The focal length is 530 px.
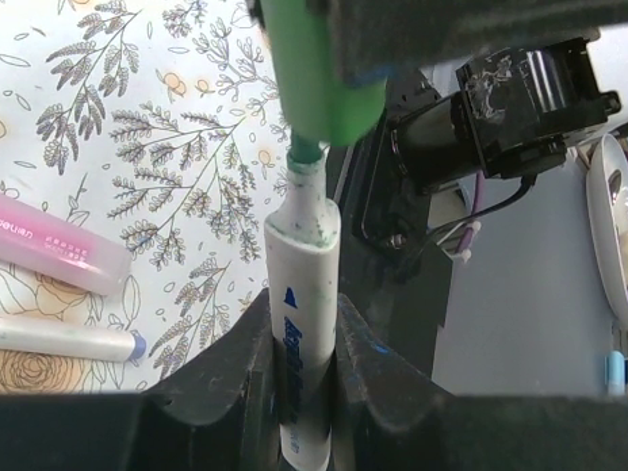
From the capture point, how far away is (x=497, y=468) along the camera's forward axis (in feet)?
0.102

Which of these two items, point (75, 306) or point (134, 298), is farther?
point (134, 298)

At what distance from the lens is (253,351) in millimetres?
97

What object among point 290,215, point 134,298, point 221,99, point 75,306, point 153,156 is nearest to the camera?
point 290,215

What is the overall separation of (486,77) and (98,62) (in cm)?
23.1

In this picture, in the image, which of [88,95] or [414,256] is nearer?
[88,95]

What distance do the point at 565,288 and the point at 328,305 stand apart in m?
0.598

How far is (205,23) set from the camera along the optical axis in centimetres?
31.7

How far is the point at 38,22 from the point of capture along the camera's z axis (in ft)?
0.793

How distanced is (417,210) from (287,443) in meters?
0.315

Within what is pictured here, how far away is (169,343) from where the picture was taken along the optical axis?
24.9cm

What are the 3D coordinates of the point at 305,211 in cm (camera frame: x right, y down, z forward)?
(-0.1, -0.4, 8.2)

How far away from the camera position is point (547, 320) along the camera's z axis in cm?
56.2

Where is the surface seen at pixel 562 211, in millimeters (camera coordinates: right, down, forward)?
(317, -30, 677)

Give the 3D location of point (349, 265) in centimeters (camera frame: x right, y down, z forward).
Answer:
(2.4, 2.0, 35.3)

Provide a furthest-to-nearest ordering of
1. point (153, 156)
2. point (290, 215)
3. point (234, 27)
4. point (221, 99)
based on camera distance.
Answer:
1. point (234, 27)
2. point (221, 99)
3. point (153, 156)
4. point (290, 215)

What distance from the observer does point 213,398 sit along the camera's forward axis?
7.4 centimetres

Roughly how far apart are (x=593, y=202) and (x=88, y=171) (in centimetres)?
70.6

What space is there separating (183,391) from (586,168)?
843mm

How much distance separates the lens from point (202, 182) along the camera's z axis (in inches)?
11.24

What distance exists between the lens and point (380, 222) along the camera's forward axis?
0.381m

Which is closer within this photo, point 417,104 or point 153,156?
point 153,156

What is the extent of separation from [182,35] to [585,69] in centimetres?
23.9
